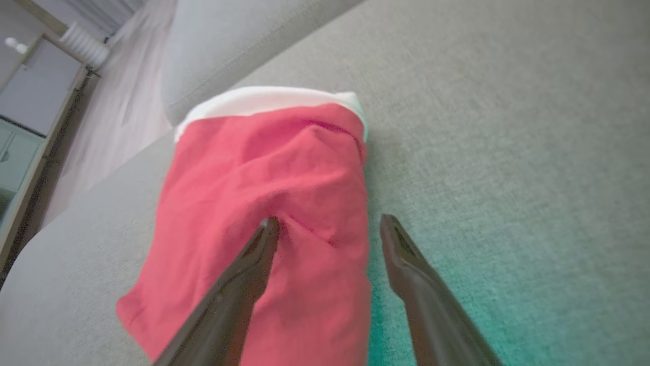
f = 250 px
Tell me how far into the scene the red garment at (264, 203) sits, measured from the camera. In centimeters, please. 11 cm
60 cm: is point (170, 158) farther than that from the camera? no
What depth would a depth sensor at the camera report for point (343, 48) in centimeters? 21 cm
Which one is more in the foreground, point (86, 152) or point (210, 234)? point (210, 234)
